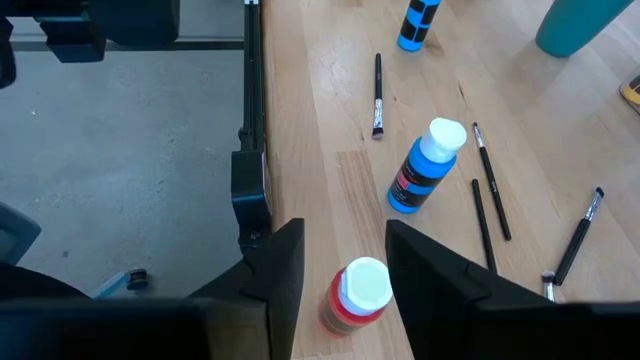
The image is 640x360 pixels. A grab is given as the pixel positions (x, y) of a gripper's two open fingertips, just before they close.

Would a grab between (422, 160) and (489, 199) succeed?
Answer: No

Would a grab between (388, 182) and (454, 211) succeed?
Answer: No

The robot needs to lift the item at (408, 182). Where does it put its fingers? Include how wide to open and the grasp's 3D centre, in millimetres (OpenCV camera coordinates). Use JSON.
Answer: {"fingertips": [[399, 141], [463, 178]], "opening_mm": 55, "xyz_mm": [86, -14, 250]}

